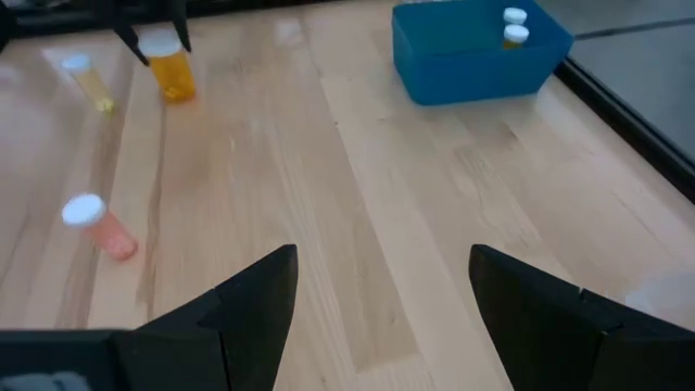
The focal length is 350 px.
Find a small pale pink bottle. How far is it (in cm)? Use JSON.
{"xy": [88, 216], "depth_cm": 24.8}
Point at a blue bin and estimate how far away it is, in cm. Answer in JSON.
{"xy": [457, 66], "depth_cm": 37.5}
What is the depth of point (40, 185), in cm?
34.4
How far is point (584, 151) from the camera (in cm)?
37.0
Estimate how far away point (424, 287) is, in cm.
27.9
